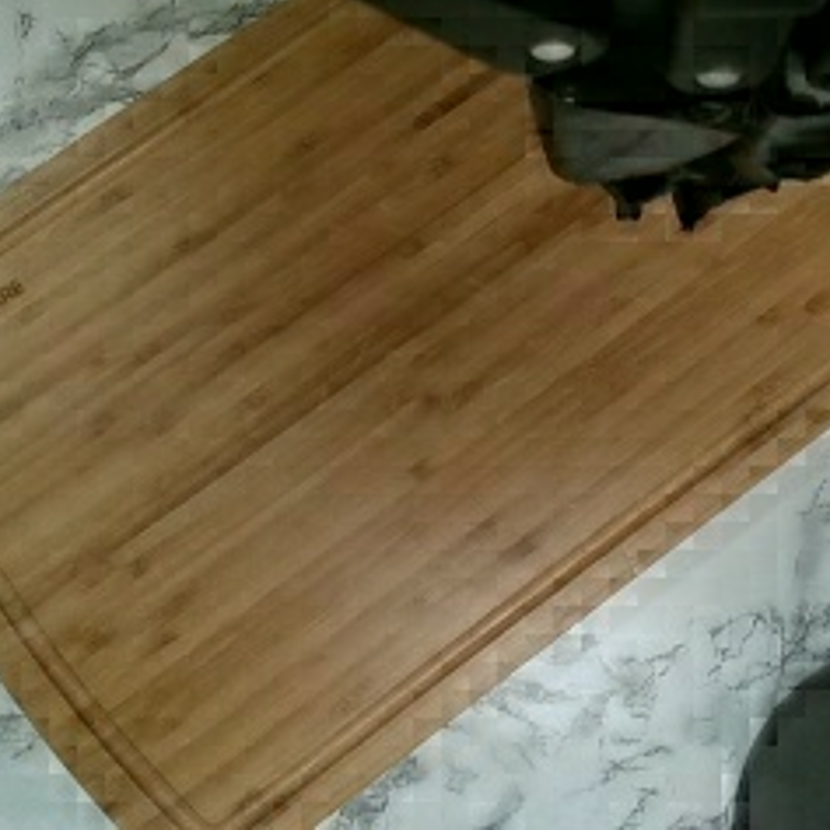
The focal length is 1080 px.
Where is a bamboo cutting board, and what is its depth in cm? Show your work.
Position in the image: (379, 425)
Endpoints: (189, 63), (574, 618)
Span in pixels = √((574 − 189)² + (618 − 63)²) = 675 px
Physical span ≈ 29.6 cm
Distance from the camera = focal length × physical span ÷ span in pixels = 1080 × 29.6 ÷ 675 = 47.4 cm
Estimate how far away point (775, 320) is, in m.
0.461
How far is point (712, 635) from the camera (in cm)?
45.1
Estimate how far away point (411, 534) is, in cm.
44.6
